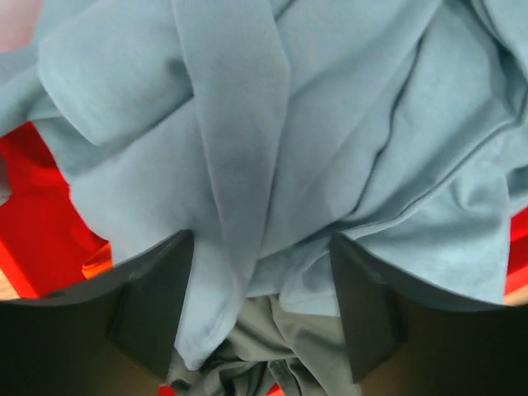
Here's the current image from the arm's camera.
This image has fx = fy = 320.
Quick check: fingertips to the cloth at (266, 127), along the approach axis, how far? Roughly is fine.
The cloth at (266, 127): 2 cm.

Would the tool's pointing direction hit within 2 cm of the cloth at (266, 127)? Return a boolean.
false

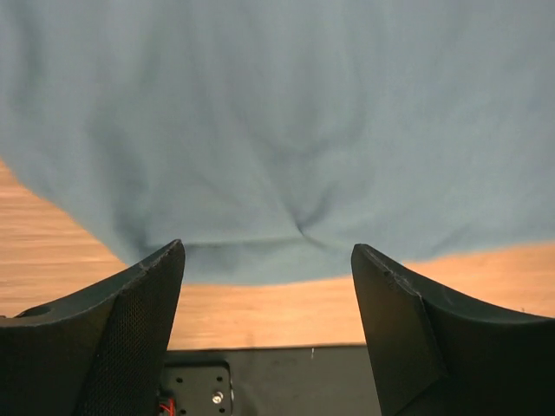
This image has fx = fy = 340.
Quick check: fingertips to the cloth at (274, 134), along the approach axis, how far? Roughly is fine.
The cloth: 15 cm.

Would the tool's pointing direction hit within 3.5 cm of the cloth? Return a boolean.
false

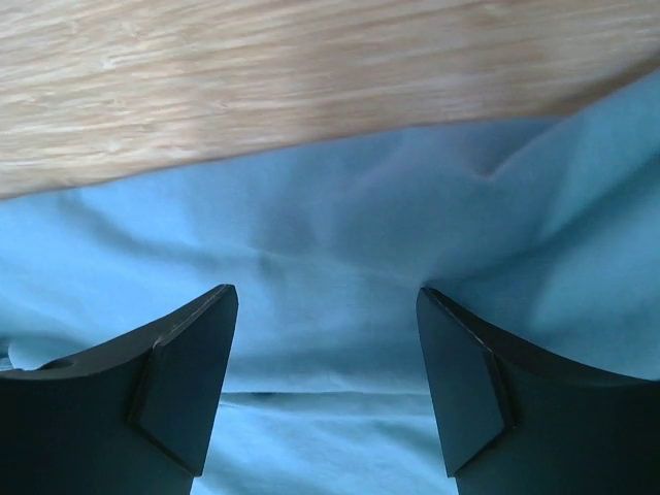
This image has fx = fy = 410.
Would the tool's pointing direction hit within 4 cm of the cloth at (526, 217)? Return a boolean.
false

